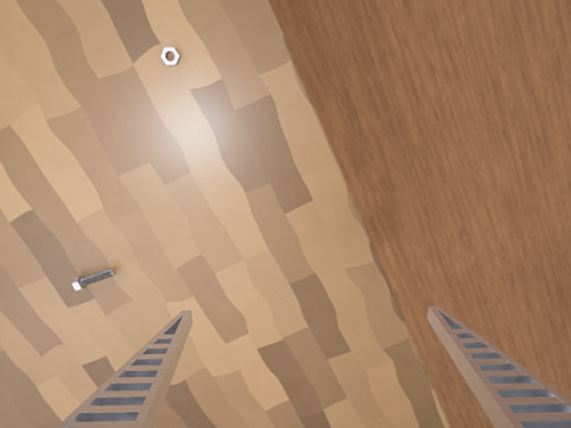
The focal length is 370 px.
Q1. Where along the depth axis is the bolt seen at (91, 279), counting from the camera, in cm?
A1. 35.8

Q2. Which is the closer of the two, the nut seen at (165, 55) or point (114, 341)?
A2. nut seen at (165, 55)

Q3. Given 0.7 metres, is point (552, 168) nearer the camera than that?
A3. No.

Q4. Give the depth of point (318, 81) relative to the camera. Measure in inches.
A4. 43.3

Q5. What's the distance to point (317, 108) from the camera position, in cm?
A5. 112.2

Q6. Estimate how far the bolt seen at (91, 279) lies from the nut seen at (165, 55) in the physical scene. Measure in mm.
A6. 219

